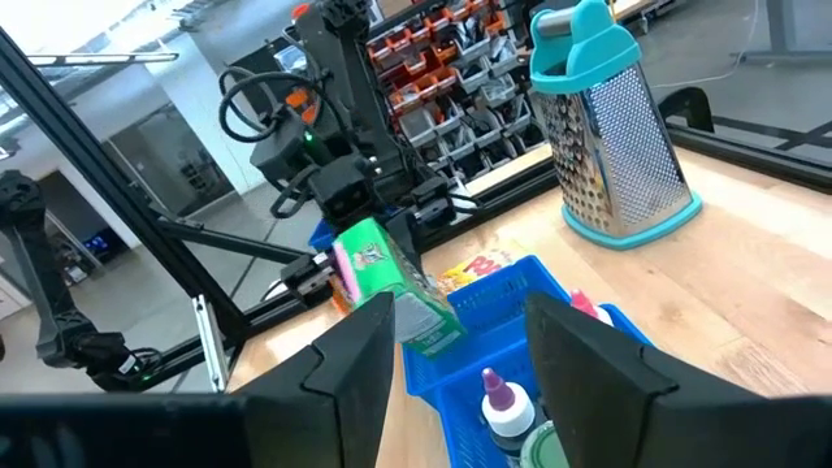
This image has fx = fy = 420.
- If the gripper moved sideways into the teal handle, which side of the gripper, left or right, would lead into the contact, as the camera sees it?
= right
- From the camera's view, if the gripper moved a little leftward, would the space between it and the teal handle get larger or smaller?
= larger
